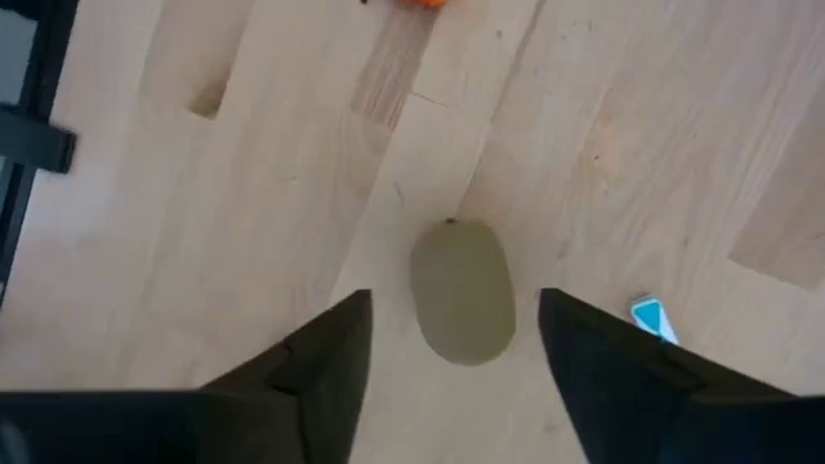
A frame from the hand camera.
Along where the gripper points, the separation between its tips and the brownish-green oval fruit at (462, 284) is 0.07 meters.
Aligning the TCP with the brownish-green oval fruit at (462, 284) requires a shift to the right.
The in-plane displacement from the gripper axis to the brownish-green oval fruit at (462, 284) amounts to 0.01 meters right and 0.03 meters down.
